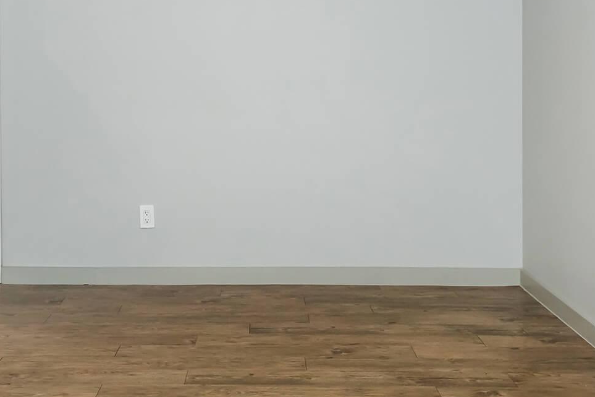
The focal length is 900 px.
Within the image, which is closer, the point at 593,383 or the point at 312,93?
the point at 593,383

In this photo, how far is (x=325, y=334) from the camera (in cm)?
402

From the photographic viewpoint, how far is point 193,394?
3.24 meters

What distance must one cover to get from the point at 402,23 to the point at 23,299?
2.43m

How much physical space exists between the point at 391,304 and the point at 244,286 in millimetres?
802

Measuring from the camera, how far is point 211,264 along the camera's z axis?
16.1ft

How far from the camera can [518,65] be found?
15.9ft

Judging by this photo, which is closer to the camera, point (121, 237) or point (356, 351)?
point (356, 351)

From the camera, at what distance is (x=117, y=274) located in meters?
4.85

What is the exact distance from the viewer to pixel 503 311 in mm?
4462

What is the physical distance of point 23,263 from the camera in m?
4.82

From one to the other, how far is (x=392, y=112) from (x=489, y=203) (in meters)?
0.71

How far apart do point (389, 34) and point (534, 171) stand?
1023mm

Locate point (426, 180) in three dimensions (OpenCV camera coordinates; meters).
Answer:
(0.69, -0.11, 4.91)

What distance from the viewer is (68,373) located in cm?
343

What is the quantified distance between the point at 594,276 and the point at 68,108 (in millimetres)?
2700

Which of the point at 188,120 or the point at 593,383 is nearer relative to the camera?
the point at 593,383

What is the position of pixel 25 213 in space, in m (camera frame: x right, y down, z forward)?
(-1.47, 0.08, 4.78)

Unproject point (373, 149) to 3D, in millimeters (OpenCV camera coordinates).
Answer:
(402, -270, 4876)

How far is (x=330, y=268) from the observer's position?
4.93m

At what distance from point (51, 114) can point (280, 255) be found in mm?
1447
